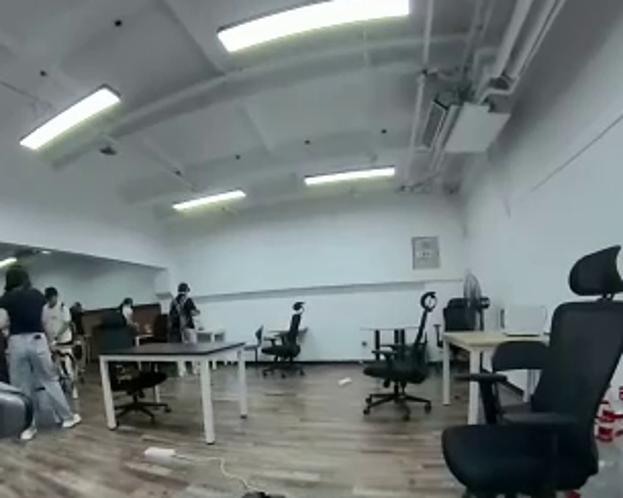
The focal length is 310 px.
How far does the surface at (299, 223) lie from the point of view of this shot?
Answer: 5774 millimeters
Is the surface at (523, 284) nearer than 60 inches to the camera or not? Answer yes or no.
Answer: no
